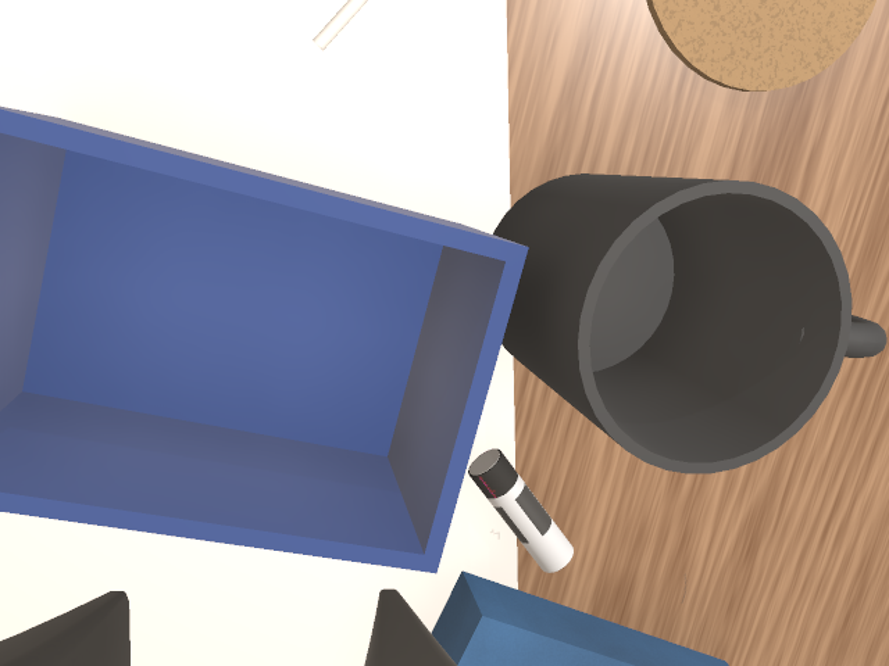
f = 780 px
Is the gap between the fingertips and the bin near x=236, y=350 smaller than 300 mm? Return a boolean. true
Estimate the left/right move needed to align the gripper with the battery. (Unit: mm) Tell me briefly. 56 mm to the right or so.
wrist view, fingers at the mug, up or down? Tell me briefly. Up from the camera's view.
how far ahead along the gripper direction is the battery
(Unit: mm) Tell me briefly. Looks like 156 mm.
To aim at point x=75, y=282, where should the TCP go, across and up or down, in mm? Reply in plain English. Needs 85 mm to the left and 58 mm up to point at point x=75, y=282.
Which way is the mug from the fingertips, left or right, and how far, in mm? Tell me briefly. Best guess: 112 mm to the right.
